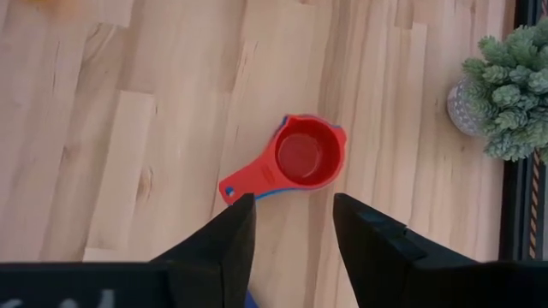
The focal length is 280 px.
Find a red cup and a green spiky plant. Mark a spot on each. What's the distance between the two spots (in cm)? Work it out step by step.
Red cup: at (297, 163), depth ≈ 34.3 cm
Green spiky plant: at (507, 89), depth ≈ 27.1 cm
Offset in the image plane ≈ 21.5 cm
Depth offset = 34.3 − 27.1 = 7.2 cm
Total distance = √(offset in the image plane² + depth offset²) = √(21.5² + 7.2²) = 22.7 cm
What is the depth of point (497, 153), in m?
0.32
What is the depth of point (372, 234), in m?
0.07
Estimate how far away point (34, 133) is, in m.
0.32
